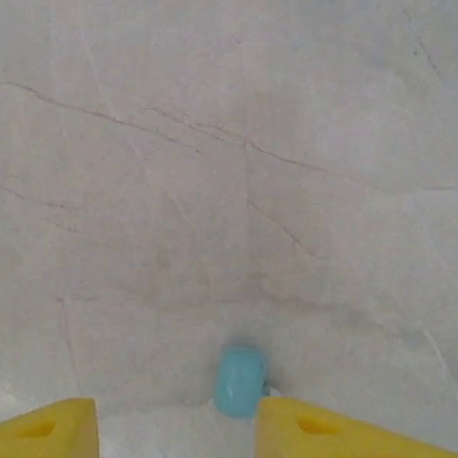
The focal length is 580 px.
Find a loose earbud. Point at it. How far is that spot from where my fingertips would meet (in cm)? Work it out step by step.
Where the fingertips would meet: pixel (175, 428), depth ≈ 9.3 cm
Loose earbud: pixel (242, 379), depth ≈ 17.2 cm
Ahead = object depth - fingertip depth = 17.2 - 9.3 = 7.9 cm
Right of the fingertips ≈ 2.1 cm
Down from the fingertips ≈ 1.5 cm
Distance = √(ahead² + right² + down²) = √(7.9² + 2.1² + 1.5²) = 8.3 cm
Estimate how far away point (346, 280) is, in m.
0.171
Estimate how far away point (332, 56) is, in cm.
16.2
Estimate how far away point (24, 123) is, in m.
0.178
